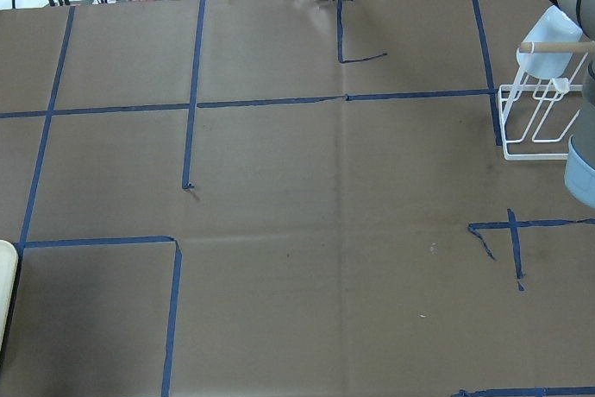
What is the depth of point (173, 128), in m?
0.979
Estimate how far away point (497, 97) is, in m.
0.953
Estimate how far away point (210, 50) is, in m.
1.041
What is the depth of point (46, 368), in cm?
82.6
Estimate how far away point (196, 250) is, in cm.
88.8
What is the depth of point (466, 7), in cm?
104.4
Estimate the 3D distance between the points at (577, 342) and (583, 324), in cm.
2.6
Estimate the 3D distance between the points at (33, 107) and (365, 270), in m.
0.629
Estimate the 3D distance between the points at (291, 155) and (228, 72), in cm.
20.1
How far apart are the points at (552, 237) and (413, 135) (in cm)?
26.0
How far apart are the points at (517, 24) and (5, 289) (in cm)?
91.6
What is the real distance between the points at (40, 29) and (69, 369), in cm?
63.9
